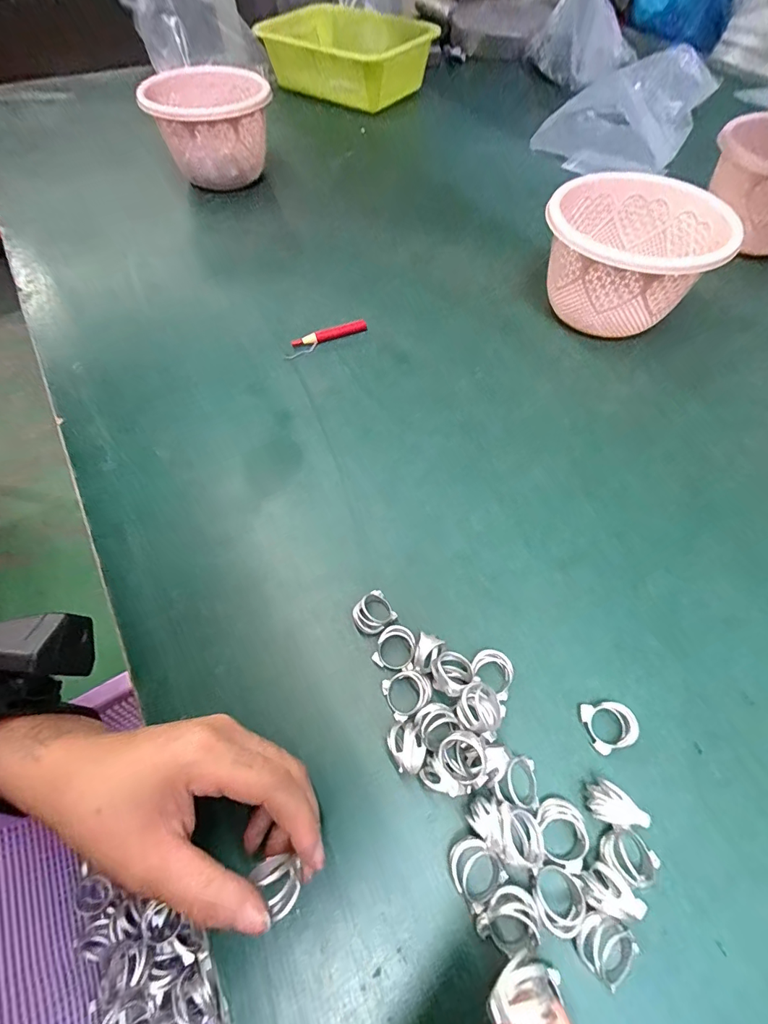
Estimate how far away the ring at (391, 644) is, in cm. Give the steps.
Edges: (393, 624), (393, 671)
Actual size ≈ 2.7 cm
Apparent size = 671 − 624 = 47 px
Focal length ≈ 430 px
Distance from the camera = focal length × actual size / apparent size = 430 × 2.7 / 47 = 24.7 cm
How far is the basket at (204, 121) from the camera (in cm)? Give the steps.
Edges: (135, 95), (272, 95)
Actual size ≈ 17.6 cm
Apparent size = 272 − 135 = 137 px
Distance from the camera = focal length × actual size / apparent size = 430 × 17.6 / 137 = 55.2 cm
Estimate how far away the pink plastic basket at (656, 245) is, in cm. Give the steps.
Edges: (549, 250), (740, 250)
Actual size ≈ 17.8 cm
Apparent size = 740 − 549 = 191 px
Distance from the camera = focal length × actual size / apparent size = 430 × 17.8 / 191 = 40.1 cm
